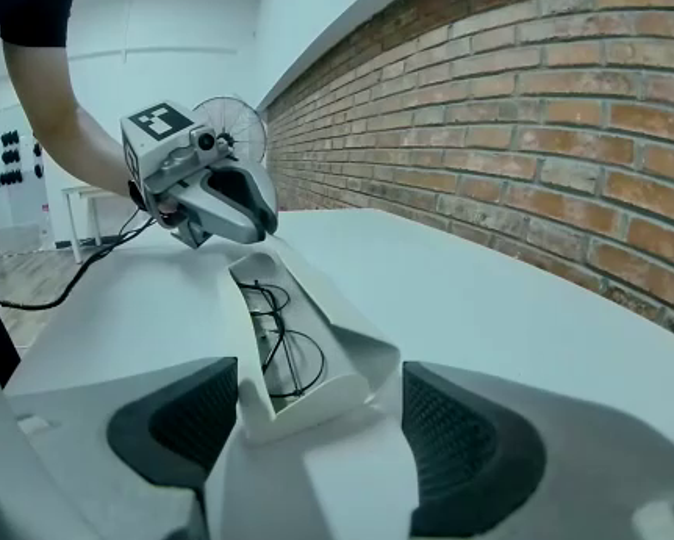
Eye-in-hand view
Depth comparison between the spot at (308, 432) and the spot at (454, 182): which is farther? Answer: Probably the spot at (454, 182).
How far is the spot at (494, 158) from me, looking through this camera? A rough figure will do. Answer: I'd estimate 17 inches.
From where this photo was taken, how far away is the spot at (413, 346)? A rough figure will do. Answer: 7 inches or so.
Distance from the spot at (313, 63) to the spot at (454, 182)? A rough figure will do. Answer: I get 46 inches.
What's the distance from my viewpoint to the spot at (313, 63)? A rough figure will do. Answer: Looks like 42 inches.
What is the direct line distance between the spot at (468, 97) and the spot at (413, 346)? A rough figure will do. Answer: That's roughly 23 inches.
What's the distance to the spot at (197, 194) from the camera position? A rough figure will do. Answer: Roughly 7 inches from the viewpoint.
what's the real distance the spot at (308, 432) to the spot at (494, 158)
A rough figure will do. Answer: Best guess: 23 inches.
